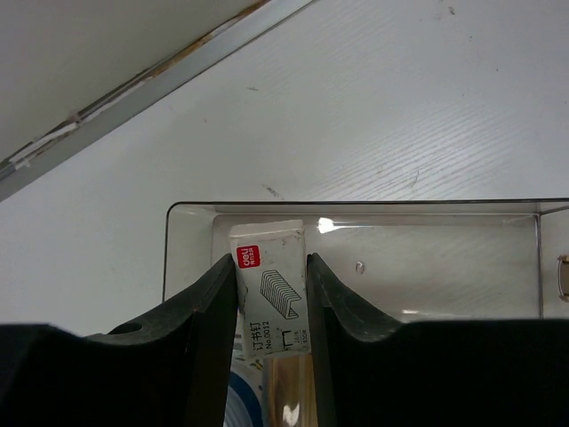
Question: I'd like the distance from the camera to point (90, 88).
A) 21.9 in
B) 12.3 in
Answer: B) 12.3 in

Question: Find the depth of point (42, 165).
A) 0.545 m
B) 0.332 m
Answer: B) 0.332 m

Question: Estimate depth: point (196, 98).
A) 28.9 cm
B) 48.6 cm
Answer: A) 28.9 cm

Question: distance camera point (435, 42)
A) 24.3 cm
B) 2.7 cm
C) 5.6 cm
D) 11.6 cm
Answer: A) 24.3 cm

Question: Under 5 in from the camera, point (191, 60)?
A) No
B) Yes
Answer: A) No

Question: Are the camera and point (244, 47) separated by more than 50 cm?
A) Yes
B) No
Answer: B) No

